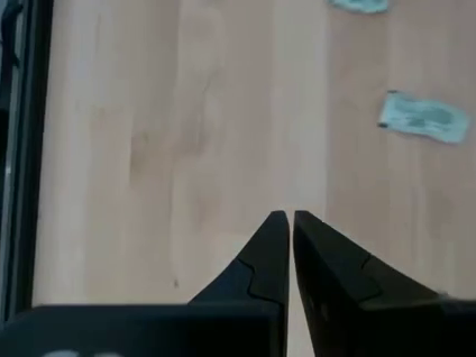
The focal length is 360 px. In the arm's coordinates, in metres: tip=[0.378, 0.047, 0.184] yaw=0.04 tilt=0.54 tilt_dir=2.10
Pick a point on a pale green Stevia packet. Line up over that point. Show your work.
Pale green Stevia packet: pixel (423, 117)
Where the gripper would land: (332, 211)
Offset right in the picture ≈ 0.070 m
Offset up in the picture ≈ 0.069 m
Picture right, in the arm's axes = (cos(yaw), sin(yaw)) = (cos(0.04), sin(0.04)) = (0.999, 0.040)
Picture up, in the arm's axes = (-sin(yaw), cos(yaw)) = (-0.040, 0.999)
Move = offset right × picture right + offset up × picture up = 0.070 × (0.999, 0.040) + 0.069 × (-0.040, 0.999) = (0.067, 0.072) m
New position = tip + move = (0.378, 0.047) + (0.067, 0.072) = (0.445, 0.119) m
Length of the move = √(0.067² + 0.072²) = 0.098 m
Already lined up (within 0.02 m)? 0.098 ≥ 0.02, so no
